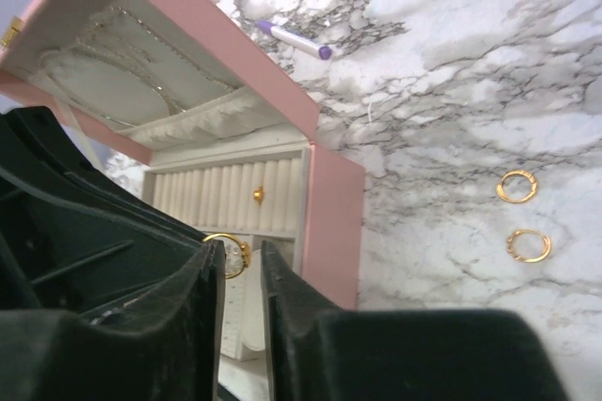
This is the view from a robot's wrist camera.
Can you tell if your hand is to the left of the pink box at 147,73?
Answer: No.
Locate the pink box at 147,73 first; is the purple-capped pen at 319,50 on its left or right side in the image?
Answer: Right.
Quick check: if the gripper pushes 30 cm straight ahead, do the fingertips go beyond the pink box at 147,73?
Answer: Yes.
